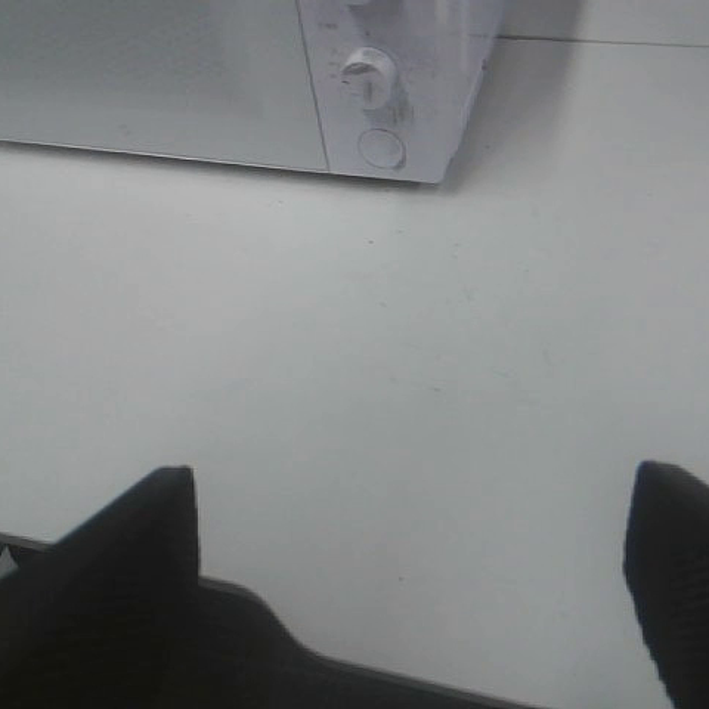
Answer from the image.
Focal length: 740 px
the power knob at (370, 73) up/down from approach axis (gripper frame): Up by 2.1 inches.
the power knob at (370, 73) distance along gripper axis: 16.1 inches.
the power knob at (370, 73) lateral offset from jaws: Left by 0.7 inches.
